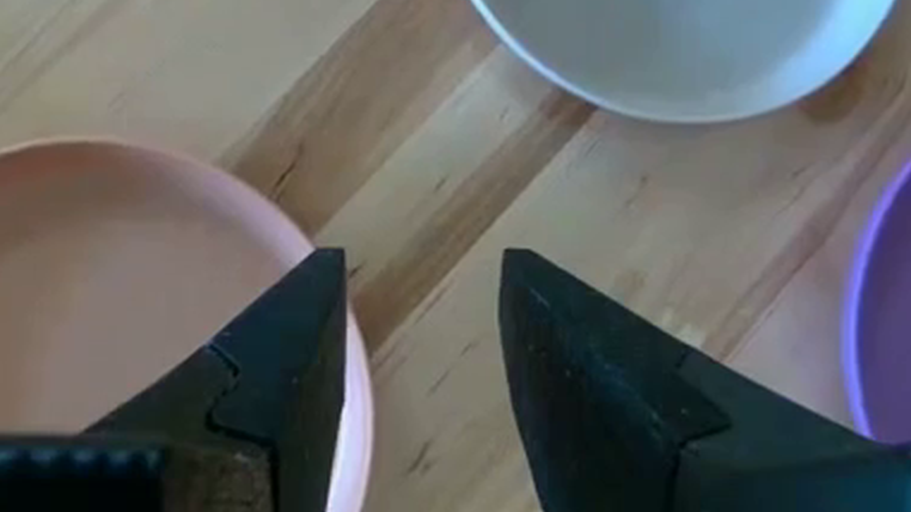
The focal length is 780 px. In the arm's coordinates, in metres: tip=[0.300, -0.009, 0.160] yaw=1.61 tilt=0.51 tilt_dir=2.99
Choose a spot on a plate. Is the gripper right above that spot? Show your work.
Plate: pixel (49, 314)
Where the gripper would land: (342, 274)
Gap right in the picture ≈ -0.103 m
Gap up in the picture ≈ -0.014 m
Picture right, in the arm's axes = (cos(yaw), sin(yaw)) = (cos(1.61), sin(1.61)) = (-0.039, 0.999)
Picture up, in the arm's axes = (-sin(yaw), cos(yaw)) = (-0.999, -0.039)
Move = gap right × picture right + gap up × picture up = -0.103 × (-0.039, 0.999) + (-0.014) × (-0.999, -0.039) = (0.018, -0.102) m
Target = tip + move = (0.300, -0.009) + (0.018, -0.102) = (0.318, -0.111) m
Distance to move = √(0.018² + (-0.102)²) = 0.104 m
Lined up (within 0.02 m)? 0.104 ≥ 0.02, so no
